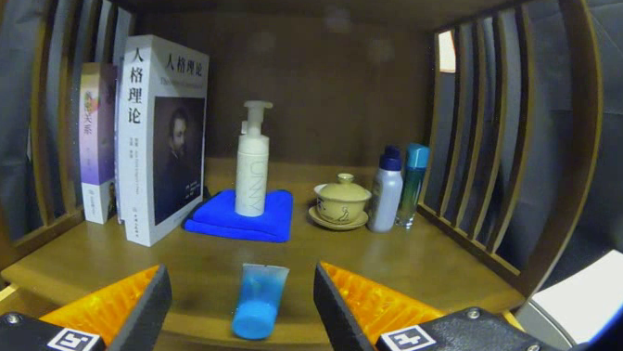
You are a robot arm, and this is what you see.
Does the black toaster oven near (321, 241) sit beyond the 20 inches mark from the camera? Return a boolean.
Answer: not in frame
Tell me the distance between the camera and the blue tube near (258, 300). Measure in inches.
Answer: 8.3
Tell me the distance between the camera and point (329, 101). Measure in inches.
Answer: 19.6
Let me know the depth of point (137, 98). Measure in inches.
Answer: 10.3
